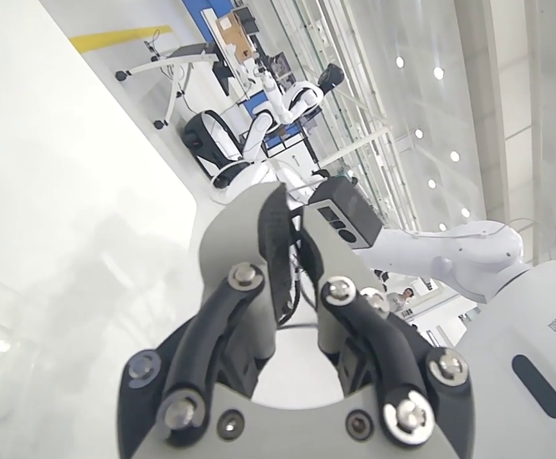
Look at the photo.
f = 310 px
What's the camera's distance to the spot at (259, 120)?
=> 275.0 cm
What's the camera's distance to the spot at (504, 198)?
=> 459.0 cm
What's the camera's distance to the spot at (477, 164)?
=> 489.5 cm
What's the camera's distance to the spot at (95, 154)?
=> 48.0 cm
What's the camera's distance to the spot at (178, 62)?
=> 232.0 cm
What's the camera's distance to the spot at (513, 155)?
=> 400.5 cm
